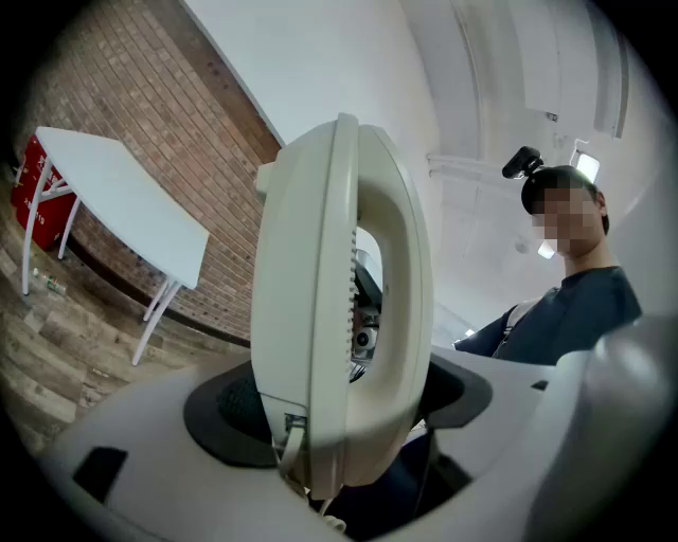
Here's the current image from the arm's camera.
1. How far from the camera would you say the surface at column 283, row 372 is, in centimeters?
6.0cm
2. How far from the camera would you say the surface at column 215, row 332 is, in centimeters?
113.8cm
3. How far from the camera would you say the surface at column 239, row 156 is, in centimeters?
72.4cm
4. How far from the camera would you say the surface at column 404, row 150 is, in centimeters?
121.1cm
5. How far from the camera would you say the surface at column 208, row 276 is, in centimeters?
93.0cm
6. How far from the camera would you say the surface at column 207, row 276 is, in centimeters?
92.5cm
